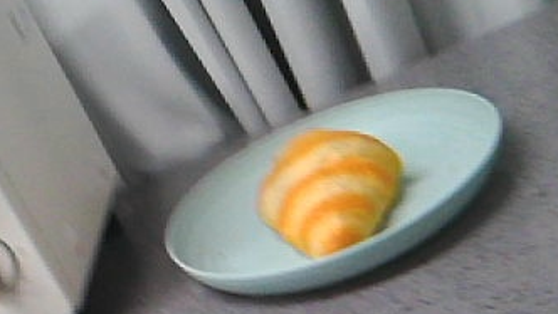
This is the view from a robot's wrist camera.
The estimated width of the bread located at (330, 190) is three inches.
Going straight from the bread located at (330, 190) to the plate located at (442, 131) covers four inches.
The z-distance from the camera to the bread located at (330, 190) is seventeen inches.
